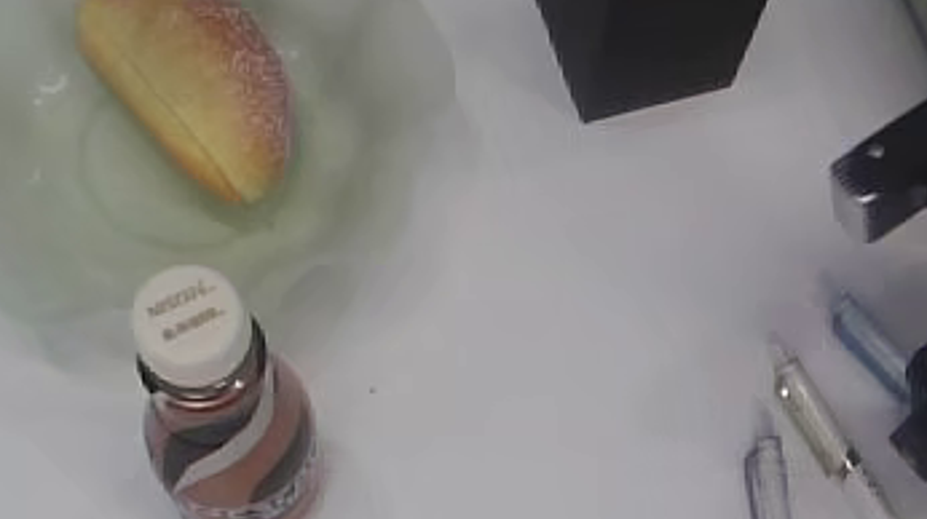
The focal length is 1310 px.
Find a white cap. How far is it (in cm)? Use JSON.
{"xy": [191, 317], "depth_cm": 36.5}
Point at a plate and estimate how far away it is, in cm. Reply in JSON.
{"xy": [12, 145], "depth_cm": 54.6}
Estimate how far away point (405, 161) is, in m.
0.53
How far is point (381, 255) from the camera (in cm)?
55.6
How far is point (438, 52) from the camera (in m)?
0.53
